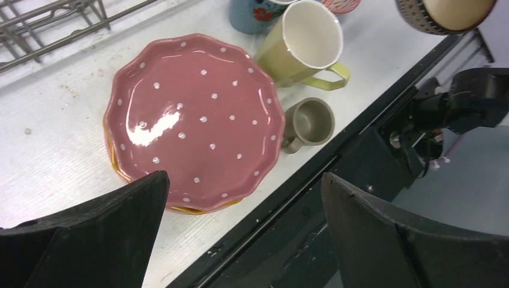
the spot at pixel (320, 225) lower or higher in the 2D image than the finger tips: lower
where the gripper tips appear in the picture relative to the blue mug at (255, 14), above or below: below
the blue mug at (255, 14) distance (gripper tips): 24.9cm
